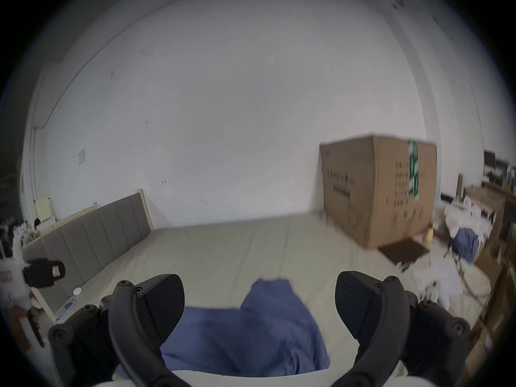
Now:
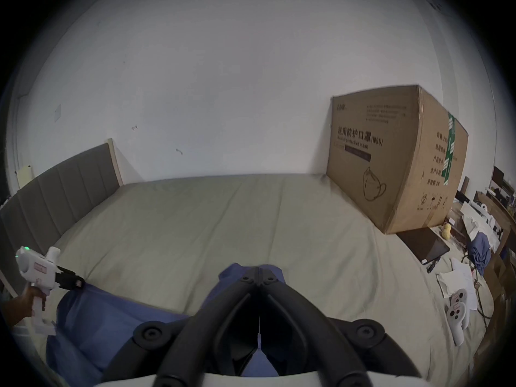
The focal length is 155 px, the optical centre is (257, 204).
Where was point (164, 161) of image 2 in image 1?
[191, 211]
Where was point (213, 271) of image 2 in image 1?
[246, 285]
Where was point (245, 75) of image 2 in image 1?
[250, 139]
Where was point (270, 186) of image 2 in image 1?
[279, 226]
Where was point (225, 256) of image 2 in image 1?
[252, 275]
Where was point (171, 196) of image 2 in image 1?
[203, 239]
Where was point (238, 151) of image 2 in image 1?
[251, 200]
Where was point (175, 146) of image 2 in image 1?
[199, 198]
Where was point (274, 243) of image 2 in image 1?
[283, 265]
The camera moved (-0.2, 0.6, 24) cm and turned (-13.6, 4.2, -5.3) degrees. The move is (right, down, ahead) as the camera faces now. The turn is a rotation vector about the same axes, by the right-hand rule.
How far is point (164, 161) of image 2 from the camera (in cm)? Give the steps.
In image 1: (191, 211)
Lens distortion: too large to triangulate
Estimated depth: about 87.9 cm
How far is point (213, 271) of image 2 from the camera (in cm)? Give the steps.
In image 1: (246, 285)
Lens distortion: too large to triangulate
Estimated depth: about 31.9 cm
